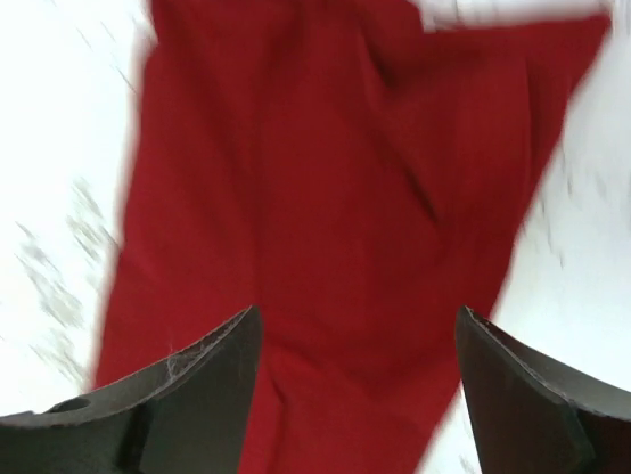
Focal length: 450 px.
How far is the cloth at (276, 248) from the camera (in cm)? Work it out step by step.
Physical size ≈ 20.7 cm
Endpoints: (121, 226), (503, 281)
Size in pixels = √((503 − 121)² + (281 − 226)²) = 386 px
Depth = focal length × physical size ÷ size in pixels = 450 × 20.7 ÷ 386 = 24.1 cm
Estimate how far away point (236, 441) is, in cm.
12.0
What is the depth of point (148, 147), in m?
0.227
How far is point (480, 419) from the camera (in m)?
0.119
